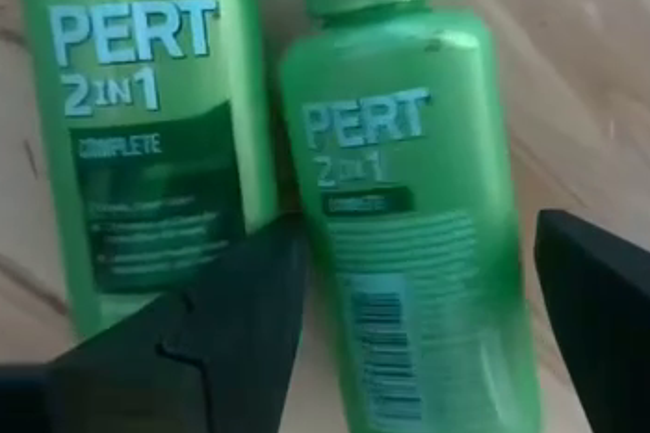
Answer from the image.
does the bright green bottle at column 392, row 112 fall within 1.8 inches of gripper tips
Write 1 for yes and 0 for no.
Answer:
1
